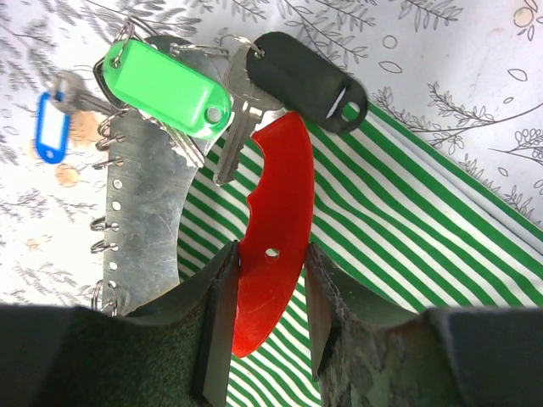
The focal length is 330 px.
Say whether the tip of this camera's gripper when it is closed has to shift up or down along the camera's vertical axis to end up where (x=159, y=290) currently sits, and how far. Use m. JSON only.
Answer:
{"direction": "down", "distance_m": 0.020}

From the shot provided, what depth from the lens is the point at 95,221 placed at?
8.98 inches

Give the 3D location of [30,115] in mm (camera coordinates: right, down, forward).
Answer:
(-162, -61, 217)

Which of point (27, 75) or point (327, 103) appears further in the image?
point (27, 75)

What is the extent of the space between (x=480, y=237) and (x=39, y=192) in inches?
10.93

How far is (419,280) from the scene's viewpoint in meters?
0.175

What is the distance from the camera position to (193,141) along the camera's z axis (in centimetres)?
12.8

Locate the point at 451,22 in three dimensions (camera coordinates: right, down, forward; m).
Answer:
(0.081, -0.084, 0.149)

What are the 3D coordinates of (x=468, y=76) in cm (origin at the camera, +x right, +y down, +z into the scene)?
(9.1, -6.1, 15.4)

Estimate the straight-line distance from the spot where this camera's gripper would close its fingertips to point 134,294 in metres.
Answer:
0.068

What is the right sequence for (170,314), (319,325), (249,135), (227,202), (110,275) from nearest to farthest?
(170,314), (319,325), (249,135), (110,275), (227,202)

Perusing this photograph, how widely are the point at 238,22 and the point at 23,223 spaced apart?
0.704 feet

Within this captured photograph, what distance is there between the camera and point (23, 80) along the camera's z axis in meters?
0.210

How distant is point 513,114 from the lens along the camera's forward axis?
0.154 meters

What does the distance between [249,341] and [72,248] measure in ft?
0.539

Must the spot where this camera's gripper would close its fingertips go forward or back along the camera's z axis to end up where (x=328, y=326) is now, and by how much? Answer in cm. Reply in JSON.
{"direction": "back", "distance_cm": 6.0}

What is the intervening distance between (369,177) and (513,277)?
0.084m

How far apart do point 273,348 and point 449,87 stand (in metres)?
0.181

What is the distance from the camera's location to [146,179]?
0.441 ft

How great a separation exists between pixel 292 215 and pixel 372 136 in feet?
0.198

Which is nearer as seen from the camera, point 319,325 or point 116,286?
point 319,325

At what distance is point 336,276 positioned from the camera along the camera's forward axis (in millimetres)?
101

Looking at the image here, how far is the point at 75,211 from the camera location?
0.758 ft

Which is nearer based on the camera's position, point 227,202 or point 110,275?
point 110,275

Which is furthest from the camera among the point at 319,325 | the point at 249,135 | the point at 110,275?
the point at 110,275

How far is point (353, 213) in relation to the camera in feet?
0.573

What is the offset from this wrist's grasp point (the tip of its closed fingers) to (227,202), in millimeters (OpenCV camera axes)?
(-26, -21, 43)
